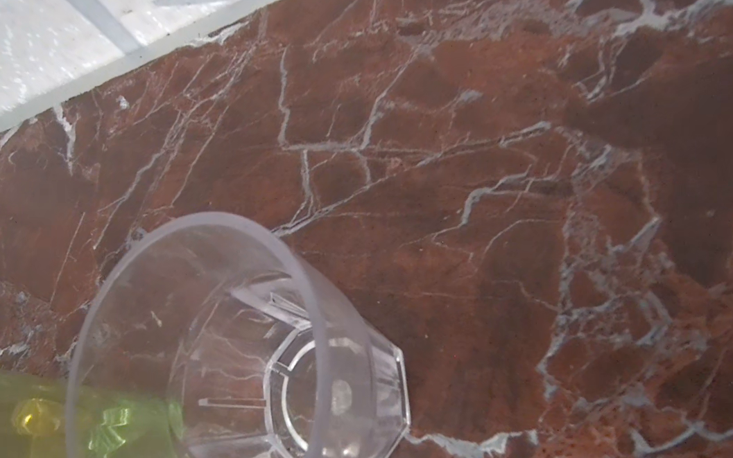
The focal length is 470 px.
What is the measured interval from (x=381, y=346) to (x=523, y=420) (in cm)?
5.6

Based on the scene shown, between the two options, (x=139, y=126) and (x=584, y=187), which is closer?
(x=584, y=187)

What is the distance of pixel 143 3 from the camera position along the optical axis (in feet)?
1.03

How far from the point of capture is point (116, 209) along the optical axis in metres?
0.28

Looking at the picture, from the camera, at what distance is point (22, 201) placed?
31.9 centimetres

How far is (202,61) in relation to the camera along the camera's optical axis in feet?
0.92

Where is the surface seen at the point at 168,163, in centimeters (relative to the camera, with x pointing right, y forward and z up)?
(-11.6, 26.9, 3.5)

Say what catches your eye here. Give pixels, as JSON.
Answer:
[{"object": "small clear tumbler", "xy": [236, 390]}]

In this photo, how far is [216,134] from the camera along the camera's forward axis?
0.850 ft

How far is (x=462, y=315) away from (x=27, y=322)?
27.6 centimetres

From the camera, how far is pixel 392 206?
8.05 inches

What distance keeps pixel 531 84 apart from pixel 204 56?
0.19 metres

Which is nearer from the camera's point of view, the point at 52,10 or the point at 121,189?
the point at 121,189

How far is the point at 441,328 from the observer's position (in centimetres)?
18.0

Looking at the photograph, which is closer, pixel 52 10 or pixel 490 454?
pixel 490 454

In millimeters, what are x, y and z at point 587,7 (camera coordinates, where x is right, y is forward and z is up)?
(82, 199, 77)

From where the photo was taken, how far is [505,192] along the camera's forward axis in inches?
7.39

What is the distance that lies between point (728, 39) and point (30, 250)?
375 mm
